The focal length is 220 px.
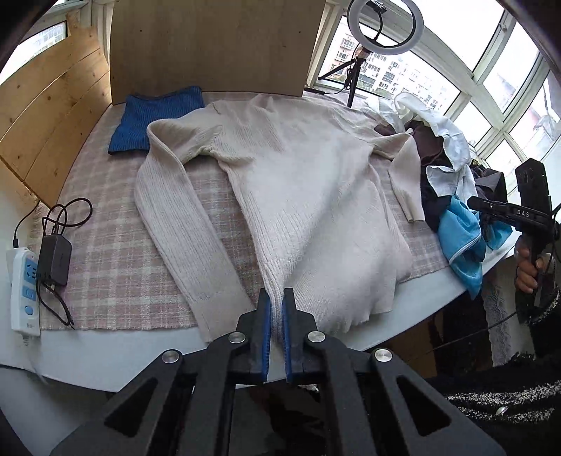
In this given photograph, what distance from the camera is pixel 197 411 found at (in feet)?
0.131

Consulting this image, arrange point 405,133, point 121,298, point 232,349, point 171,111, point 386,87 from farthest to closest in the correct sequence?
point 386,87 → point 405,133 → point 171,111 → point 121,298 → point 232,349

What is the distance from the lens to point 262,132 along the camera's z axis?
0.376 metres

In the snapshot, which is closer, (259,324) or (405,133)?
(259,324)

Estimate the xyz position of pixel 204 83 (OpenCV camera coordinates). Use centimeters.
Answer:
(-18.7, -39.1, 43.0)

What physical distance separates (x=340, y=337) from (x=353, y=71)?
0.717 metres

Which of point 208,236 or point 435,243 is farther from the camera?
point 435,243

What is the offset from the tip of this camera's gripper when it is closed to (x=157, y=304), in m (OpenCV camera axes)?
(-0.139, 0.044, 0.084)

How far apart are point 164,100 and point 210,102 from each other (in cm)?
11.3

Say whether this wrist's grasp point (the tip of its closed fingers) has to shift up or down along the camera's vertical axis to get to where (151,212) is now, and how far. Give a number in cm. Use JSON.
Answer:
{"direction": "up", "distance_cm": 6.8}

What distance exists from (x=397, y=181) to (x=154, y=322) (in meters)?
0.513

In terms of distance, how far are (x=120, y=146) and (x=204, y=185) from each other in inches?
7.65

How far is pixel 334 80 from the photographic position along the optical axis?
63.4 cm

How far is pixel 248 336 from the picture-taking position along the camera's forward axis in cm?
7.9

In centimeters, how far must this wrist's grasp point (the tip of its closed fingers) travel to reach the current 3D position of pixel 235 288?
12.8

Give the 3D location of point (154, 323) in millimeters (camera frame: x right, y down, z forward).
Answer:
(-139, 99, 203)

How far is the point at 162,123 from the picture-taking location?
27.3 centimetres

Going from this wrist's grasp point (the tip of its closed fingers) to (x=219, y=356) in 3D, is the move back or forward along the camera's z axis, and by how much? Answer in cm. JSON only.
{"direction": "back", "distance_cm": 6.6}

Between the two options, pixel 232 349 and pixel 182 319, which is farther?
pixel 182 319

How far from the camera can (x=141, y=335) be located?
19.2cm

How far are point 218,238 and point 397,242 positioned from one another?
27.5 cm

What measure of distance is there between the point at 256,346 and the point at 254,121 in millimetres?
417

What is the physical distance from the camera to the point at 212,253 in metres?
0.261

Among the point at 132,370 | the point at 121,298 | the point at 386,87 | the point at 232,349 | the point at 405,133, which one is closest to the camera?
the point at 232,349

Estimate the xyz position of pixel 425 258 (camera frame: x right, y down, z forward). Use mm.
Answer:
(284, 43, 345)

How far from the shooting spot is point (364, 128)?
0.505 metres

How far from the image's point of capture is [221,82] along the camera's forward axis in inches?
17.38
